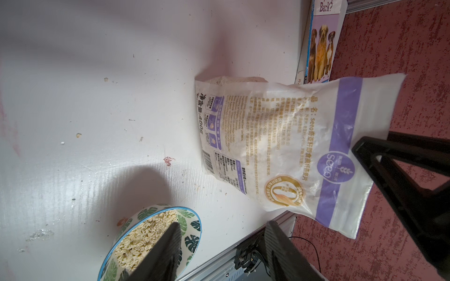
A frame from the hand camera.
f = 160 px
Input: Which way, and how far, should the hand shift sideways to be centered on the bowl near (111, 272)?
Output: That's 12.5 centimeters left.
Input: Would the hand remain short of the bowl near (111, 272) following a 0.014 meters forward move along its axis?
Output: Yep.
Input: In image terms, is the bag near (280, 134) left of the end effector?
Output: Nope.
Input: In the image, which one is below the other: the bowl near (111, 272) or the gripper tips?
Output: The bowl near (111, 272) appears below the gripper tips in the image.
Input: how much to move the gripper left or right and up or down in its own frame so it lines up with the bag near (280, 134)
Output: The gripper should go 5.6 centimeters right and 2.3 centimeters up.
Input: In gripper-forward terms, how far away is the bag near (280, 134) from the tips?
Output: 7.8 centimeters from the fingertips.
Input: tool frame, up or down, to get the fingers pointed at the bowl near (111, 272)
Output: Go down.
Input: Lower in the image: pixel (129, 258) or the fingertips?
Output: Pixel (129, 258) is lower in the image.
